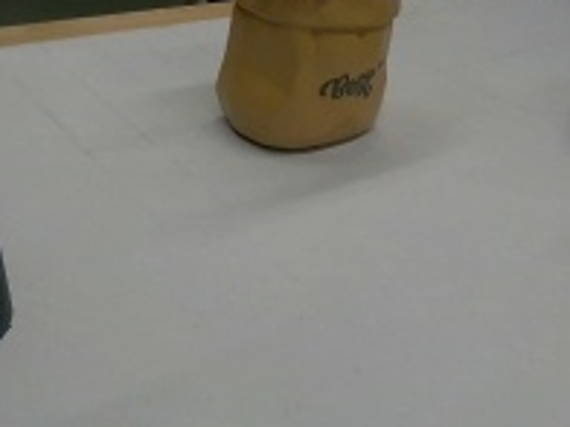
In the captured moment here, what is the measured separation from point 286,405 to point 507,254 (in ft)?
0.394

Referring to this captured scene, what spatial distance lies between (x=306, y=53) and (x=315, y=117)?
0.099ft

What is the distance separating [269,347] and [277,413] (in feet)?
0.084

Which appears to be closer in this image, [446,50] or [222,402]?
[222,402]

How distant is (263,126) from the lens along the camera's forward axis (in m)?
0.296

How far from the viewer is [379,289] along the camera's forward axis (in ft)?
0.738

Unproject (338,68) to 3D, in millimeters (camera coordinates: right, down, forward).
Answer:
(24, -65, 286)

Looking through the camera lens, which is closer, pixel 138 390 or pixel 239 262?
pixel 138 390

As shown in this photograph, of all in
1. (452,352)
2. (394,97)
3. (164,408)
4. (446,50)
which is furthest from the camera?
(446,50)

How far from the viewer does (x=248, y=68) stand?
0.291 m

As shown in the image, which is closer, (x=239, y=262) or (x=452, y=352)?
(x=452, y=352)

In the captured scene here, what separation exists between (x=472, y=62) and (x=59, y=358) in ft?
1.163

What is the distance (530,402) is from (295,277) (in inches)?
3.44

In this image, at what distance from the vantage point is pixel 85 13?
1699mm

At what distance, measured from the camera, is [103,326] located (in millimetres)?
197

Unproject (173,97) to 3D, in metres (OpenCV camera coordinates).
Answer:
(-0.061, -0.063, 0.349)

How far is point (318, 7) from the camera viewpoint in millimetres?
269

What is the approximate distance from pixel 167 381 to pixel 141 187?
0.110 metres

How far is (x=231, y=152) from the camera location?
0.301m

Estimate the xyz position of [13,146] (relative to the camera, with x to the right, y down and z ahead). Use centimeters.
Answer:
(-12.3, -3.0, 28.8)

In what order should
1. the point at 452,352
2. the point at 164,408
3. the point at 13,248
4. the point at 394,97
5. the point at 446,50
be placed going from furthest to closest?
the point at 446,50 > the point at 394,97 > the point at 13,248 > the point at 452,352 > the point at 164,408

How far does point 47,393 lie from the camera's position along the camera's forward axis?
173 millimetres

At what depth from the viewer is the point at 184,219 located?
0.251 m
